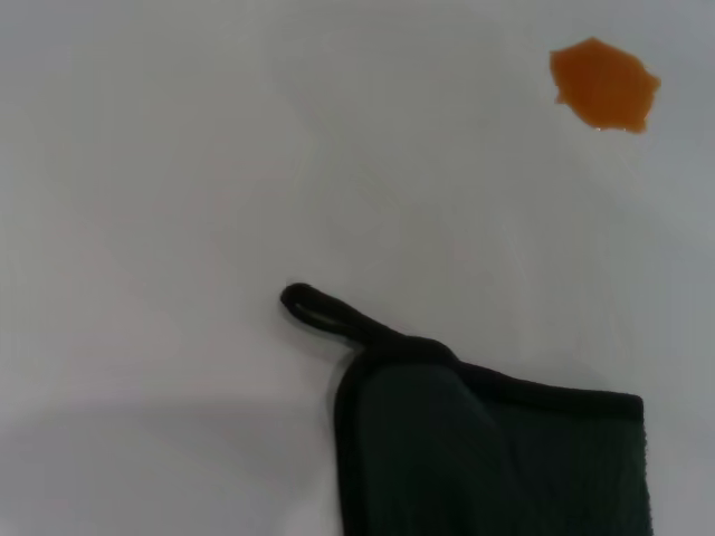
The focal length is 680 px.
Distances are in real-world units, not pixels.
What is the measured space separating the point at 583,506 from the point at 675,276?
4.02 inches

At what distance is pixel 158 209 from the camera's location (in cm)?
25.5

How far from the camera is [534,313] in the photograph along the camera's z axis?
0.837ft

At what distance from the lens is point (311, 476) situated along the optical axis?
0.735 ft

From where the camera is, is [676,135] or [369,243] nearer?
[369,243]

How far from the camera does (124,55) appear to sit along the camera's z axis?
28.0 centimetres

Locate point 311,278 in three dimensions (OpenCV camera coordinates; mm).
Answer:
(-14, 3, 251)

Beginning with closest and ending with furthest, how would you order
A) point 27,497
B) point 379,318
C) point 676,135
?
point 27,497
point 379,318
point 676,135

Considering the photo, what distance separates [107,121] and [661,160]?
0.743 feet

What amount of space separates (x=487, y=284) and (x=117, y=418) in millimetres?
139

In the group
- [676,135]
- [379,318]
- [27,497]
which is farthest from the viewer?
[676,135]

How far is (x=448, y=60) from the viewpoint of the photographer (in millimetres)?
297

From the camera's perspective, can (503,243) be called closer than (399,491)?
No

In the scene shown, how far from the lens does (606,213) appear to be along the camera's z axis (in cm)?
27.6

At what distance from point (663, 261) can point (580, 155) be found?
5.4cm

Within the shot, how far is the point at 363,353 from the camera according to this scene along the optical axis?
0.235 m

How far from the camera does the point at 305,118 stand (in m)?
0.278

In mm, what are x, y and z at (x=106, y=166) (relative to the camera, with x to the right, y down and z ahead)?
(-92, -39, 260)

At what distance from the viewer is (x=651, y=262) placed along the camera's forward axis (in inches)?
10.60

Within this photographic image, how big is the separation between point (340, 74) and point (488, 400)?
14.8cm

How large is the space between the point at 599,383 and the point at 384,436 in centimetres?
8.3

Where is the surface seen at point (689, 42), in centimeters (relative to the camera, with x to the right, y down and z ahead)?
(15.6, -10.5, 31.5)

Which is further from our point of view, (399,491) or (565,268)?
(565,268)
